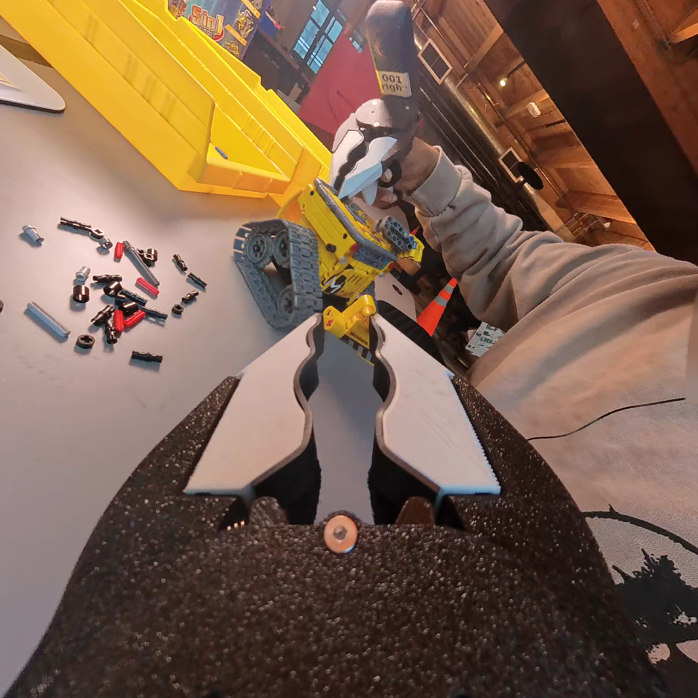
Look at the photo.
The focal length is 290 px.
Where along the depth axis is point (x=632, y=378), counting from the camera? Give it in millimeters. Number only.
252
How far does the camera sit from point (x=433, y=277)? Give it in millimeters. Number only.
4732
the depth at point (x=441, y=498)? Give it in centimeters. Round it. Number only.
6
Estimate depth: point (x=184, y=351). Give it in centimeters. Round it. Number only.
21
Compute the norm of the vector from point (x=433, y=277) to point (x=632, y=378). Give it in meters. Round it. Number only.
4.77
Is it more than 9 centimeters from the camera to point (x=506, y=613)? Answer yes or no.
no
